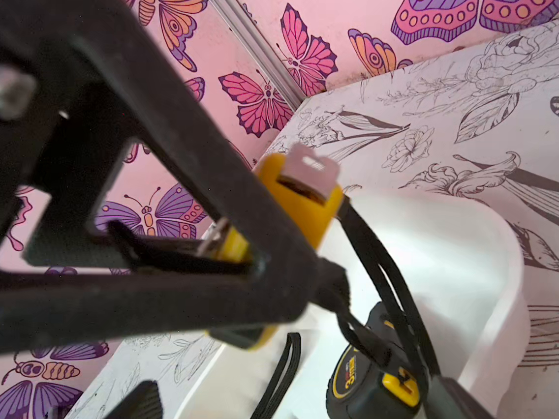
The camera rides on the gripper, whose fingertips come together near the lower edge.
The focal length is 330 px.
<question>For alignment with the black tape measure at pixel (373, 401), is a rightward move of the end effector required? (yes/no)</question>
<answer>Yes.</answer>
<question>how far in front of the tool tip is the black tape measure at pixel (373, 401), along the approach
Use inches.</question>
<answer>~2.1 inches.</answer>
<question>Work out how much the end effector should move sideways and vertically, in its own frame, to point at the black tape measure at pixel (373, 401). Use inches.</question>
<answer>Right: 1.6 inches, then down: 3.0 inches.</answer>
